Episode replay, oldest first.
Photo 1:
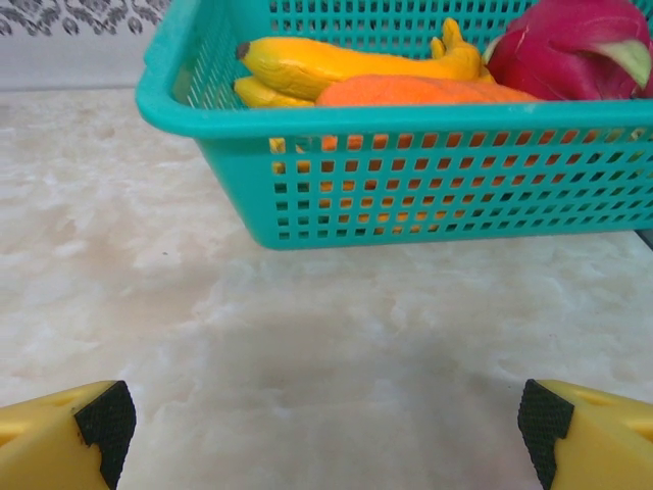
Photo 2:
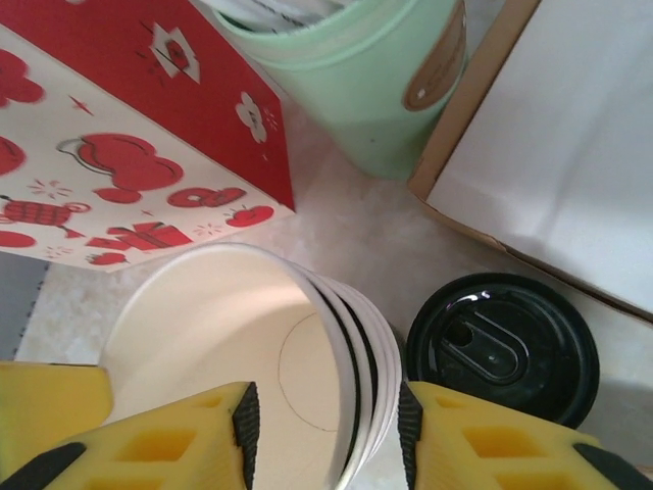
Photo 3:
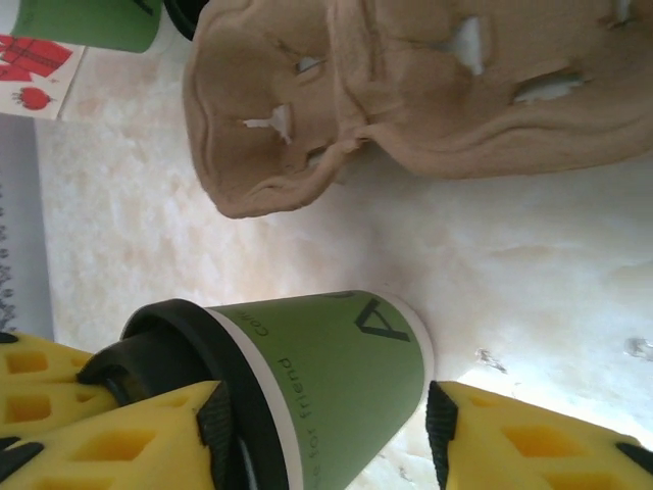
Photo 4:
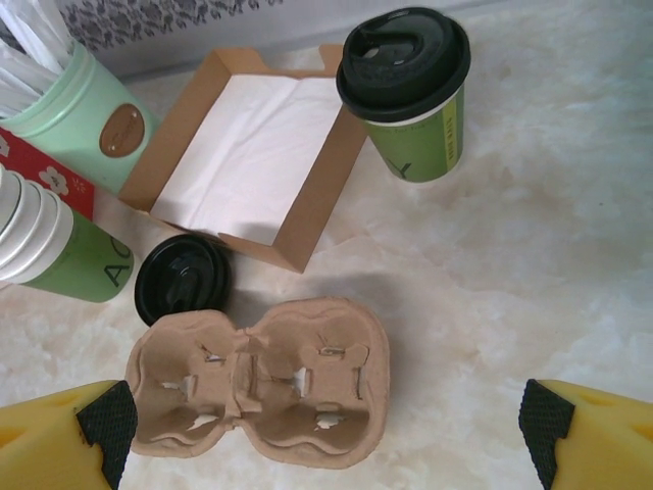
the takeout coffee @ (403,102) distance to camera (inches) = 10
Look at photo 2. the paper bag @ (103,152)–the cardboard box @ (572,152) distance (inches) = 10
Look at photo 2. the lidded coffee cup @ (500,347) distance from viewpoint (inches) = 8
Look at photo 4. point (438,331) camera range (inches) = 11
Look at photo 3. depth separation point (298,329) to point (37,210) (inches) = 18
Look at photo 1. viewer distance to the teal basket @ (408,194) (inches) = 8
